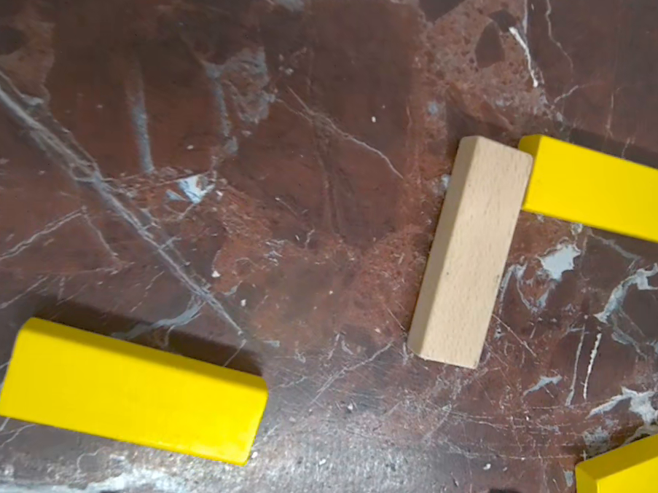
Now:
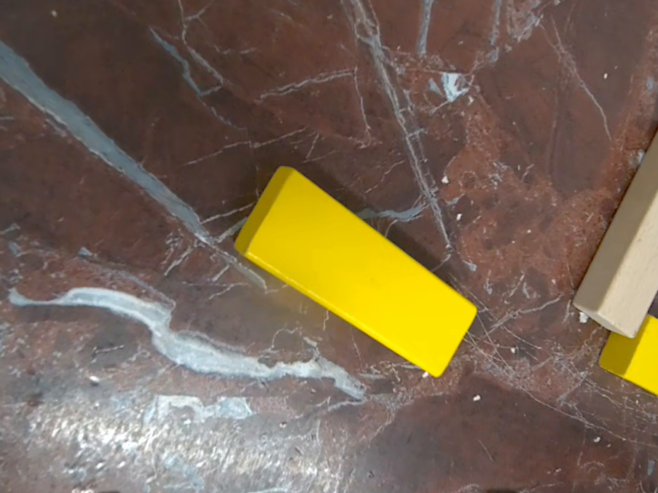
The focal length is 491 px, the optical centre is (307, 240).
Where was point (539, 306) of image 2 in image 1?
[368, 359]
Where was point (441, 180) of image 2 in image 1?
[212, 275]
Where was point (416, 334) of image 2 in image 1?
[205, 433]
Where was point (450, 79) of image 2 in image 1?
[190, 183]
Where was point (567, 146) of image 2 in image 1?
[349, 200]
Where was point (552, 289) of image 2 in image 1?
[379, 338]
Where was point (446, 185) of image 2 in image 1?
[218, 278]
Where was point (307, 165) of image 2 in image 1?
[61, 306]
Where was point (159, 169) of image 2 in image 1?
out of view
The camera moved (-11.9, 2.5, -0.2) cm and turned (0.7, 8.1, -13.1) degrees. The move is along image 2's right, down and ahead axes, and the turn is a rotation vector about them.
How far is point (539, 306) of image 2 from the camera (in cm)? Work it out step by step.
Match in image 1: (368, 359)
Lens distortion: small, but non-square pixels can throw off triangulation
Estimated depth ≈ 21.9 cm
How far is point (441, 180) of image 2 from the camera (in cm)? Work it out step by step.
Match in image 1: (212, 275)
Lens distortion: small
With the camera's turn undone = (212, 275) rotated by (-0.7, -8.1, 13.1) degrees = (131, 251)
Parallax in x = 131 - 441 = -310 px
Pixels from centre = 131 - 307 = -176 px
Depth = (focal length * move right - pixels from centre * move ahead) / parallax = (491 * (-11.9) - (-176) * (-0.2)) / (-310) = (-5842.9 - 35.2) / (-310) = -5878.1 / (-310) = 19.0 cm
